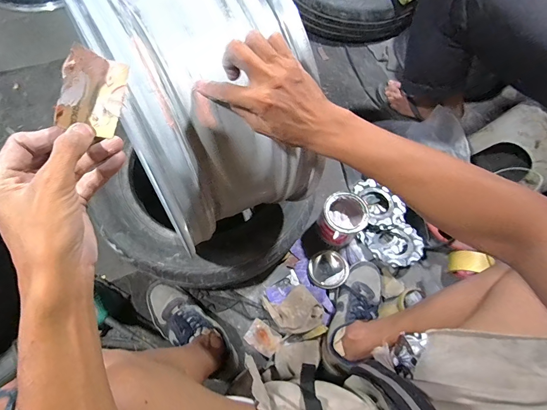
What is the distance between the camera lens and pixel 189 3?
387mm

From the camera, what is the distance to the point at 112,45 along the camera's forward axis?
329 mm

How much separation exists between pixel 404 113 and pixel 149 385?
96.7cm

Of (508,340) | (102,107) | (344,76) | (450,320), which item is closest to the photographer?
(102,107)

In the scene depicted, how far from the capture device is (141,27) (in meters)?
0.37

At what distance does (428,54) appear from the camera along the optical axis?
73.1cm

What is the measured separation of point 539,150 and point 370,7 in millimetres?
599

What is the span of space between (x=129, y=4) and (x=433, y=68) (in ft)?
2.20

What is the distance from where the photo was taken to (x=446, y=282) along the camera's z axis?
0.82 metres

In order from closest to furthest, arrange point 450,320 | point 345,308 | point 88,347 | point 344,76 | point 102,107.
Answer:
point 88,347, point 102,107, point 450,320, point 345,308, point 344,76

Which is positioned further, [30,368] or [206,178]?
[206,178]

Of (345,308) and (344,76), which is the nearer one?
(345,308)

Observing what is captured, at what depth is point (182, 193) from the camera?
38.6 centimetres

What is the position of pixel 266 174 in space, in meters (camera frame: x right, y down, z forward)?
(-0.014, -0.046, 0.478)

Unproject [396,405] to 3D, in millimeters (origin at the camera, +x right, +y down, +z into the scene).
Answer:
(151, 251, 407)

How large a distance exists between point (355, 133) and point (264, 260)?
1.274ft

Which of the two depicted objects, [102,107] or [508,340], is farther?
[508,340]

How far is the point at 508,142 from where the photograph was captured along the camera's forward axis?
847 mm

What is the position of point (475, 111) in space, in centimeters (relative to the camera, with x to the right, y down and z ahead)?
(60.3, -28.4, 100.8)

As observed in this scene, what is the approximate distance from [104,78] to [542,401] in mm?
611

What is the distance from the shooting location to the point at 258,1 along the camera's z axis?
39.2 cm

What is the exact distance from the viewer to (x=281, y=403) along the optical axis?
0.45m

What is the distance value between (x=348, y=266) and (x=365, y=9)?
2.521ft
